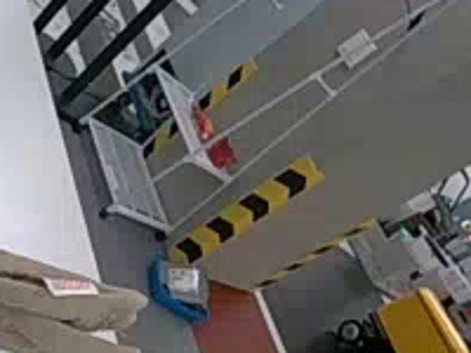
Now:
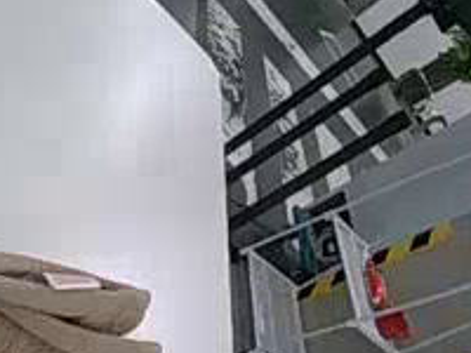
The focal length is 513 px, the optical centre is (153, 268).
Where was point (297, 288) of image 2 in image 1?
[141, 147]
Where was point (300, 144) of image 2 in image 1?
[115, 4]
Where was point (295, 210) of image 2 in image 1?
[124, 74]
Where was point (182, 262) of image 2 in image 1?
[2, 60]
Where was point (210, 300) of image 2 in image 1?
[32, 87]
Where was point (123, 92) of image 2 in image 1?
out of view
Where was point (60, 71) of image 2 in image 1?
out of view
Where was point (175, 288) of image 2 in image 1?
[1, 77]
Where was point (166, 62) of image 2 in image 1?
out of view
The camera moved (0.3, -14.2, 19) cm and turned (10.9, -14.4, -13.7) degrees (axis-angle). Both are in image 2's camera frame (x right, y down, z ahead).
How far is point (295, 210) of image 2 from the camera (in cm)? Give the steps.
In image 1: (124, 74)
Lens distortion: small
With the camera's turn undone = (124, 74) rotated by (-10.9, 14.4, 13.7) degrees = (286, 189)
Shift in y = 189 - 210 = -21 px
Pixels from centre = 189 - 268 = -79 px
Depth = (focal length · move down - pixels from centre · move ahead) / shift = (513 · (-14.2) - (-79) · 19) / (-21) = (-7284.6 - (-1501)) / (-21) = -5783.6 / (-21) = 275.4 cm
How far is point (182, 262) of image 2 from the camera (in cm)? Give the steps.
In image 1: (2, 60)
Lens distortion: small
With the camera's turn undone = (2, 60) rotated by (-10.9, 14.4, 13.7) degrees = (176, 158)
Shift in y = 158 - 262 = -104 px
Pixels from centre = 158 - 268 = -110 px
Depth = (focal length · move down - pixels from centre · move ahead) / shift = (513 · (-14.2) - (-110) · 19) / (-104) = (-7284.6 - (-2090)) / (-104) = -5194.6 / (-104) = 49.9 cm
